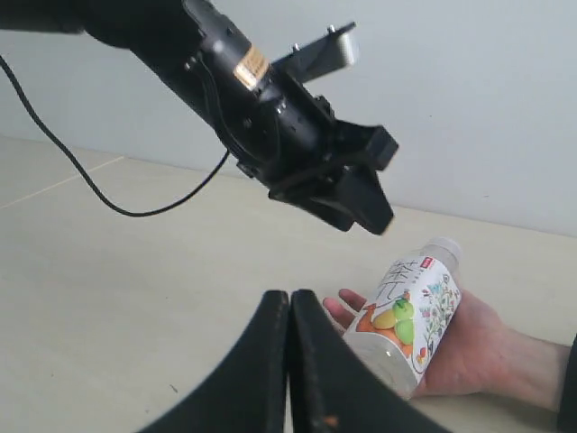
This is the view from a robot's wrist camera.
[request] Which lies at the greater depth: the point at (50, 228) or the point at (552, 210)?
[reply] It would be the point at (50, 228).
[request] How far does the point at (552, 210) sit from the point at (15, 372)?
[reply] I'd say 73.5 cm.
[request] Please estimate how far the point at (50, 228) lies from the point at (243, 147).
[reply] Best guess: 61.4 cm.
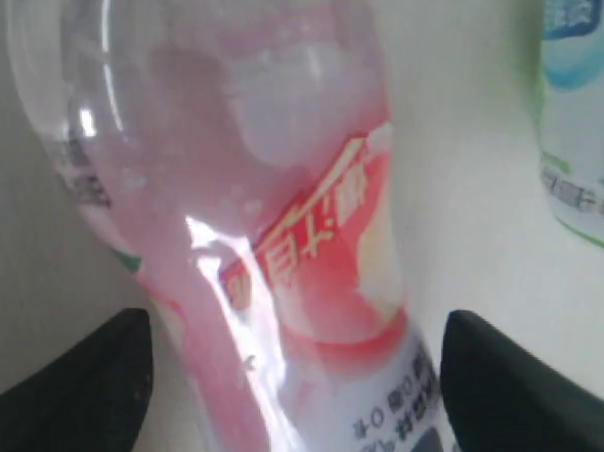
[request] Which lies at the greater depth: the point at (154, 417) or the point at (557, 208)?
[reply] It would be the point at (154, 417).
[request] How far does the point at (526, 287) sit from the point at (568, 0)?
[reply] I'd say 10.1 cm.
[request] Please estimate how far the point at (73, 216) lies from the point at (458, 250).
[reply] Best guess: 11.8 cm.
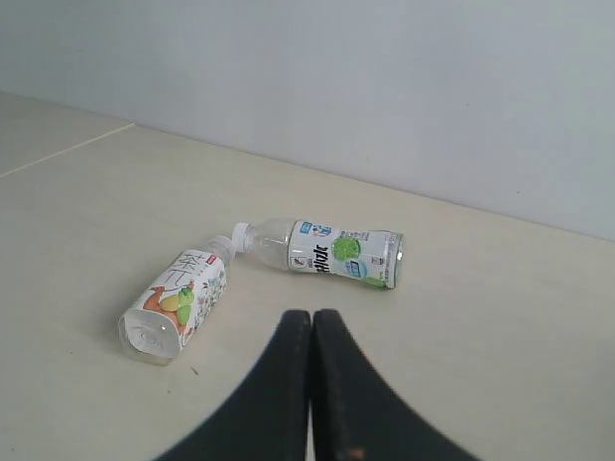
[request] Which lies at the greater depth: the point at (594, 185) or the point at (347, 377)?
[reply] It would be the point at (594, 185).
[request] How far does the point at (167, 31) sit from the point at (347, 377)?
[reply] I'd say 98.6 cm.
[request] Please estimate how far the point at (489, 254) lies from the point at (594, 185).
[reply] Best guess: 17.5 cm.
